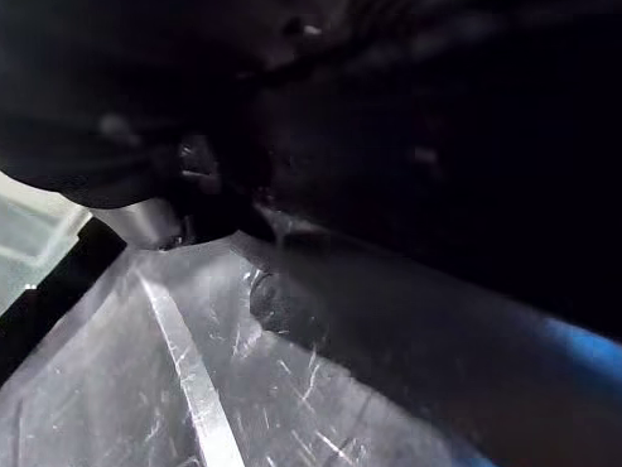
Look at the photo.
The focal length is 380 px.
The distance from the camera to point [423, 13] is 0.053 m.
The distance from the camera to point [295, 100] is 0.062 m.
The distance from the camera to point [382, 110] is 0.059 m.
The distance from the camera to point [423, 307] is 0.067 m.
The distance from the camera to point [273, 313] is 0.092 m.
